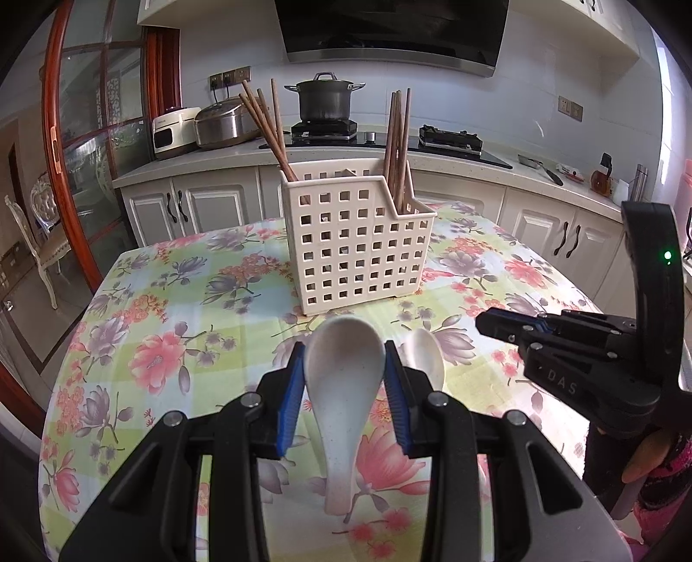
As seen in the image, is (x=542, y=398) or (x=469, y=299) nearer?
(x=542, y=398)

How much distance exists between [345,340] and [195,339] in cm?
22.1

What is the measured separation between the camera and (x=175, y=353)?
23.8 cm

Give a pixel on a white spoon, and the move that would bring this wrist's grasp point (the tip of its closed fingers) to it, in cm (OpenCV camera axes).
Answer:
[342, 389], offset (-0.1, 1.1, -1.9)

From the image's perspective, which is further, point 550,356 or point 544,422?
point 544,422

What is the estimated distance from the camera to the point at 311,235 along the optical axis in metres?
0.23

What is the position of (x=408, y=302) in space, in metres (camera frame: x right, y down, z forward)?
(0.075, 0.022, 0.311)

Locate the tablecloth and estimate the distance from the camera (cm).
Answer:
(173, 311), 28.9 cm

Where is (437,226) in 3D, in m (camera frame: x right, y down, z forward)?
(0.179, -0.113, 0.489)

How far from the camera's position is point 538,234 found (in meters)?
0.69

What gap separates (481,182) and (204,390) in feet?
2.56

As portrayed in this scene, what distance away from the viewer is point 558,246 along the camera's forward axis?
0.70m

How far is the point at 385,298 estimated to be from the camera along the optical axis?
0.32 metres

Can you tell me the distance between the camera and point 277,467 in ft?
0.53

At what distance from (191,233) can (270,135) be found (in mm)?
890

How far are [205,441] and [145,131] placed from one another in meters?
1.74

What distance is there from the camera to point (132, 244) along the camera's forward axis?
3.756 feet

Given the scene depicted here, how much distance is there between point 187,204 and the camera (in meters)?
0.84

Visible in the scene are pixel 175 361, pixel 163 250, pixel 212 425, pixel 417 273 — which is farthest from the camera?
pixel 163 250
